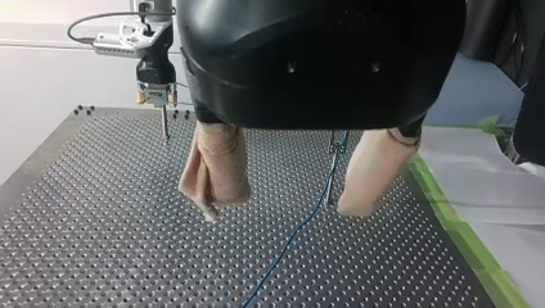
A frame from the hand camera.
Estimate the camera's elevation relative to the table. 42.5 centimetres.
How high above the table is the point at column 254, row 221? 0.0 centimetres.
